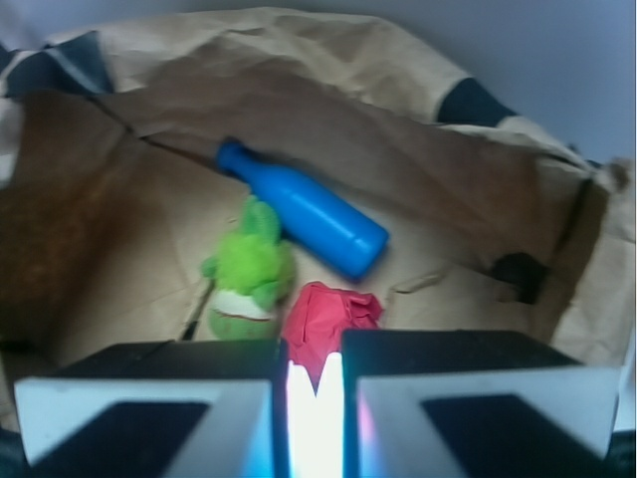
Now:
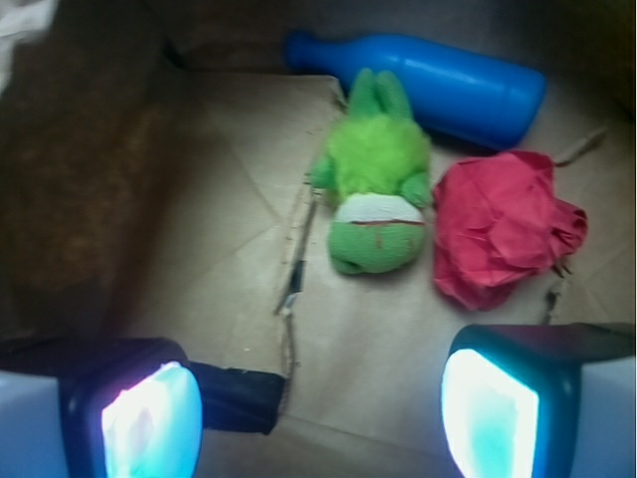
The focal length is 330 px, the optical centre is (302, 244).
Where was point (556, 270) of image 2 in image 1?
hidden
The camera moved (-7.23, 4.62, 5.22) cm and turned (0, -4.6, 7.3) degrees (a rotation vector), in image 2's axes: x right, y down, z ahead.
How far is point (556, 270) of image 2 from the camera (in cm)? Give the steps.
Match in image 1: hidden, so can't triangulate
Estimated depth ≈ 13.2 cm
